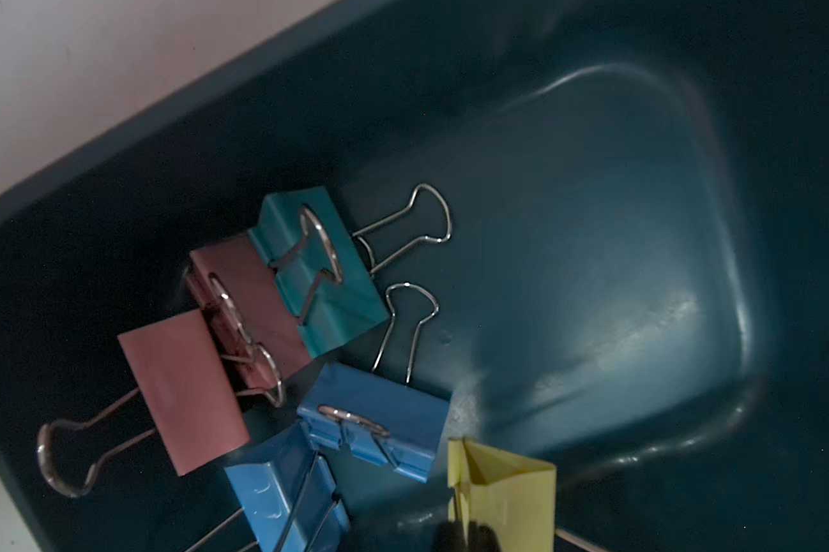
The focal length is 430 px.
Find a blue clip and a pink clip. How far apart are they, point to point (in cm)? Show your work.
Blue clip: pixel (369, 415), depth ≈ 15.3 cm
Pink clip: pixel (228, 281), depth ≈ 14.7 cm
Difference in the image plane ≈ 6.4 cm
Depth difference = 15.3 − 14.7 = 0.6 cm
Distance = √(difference in the image plane² + depth difference²) = √(6.4² + 0.6²) = 6.4 cm
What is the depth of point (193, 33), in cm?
15.8
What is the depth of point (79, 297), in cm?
13.7
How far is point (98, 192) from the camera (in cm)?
11.1
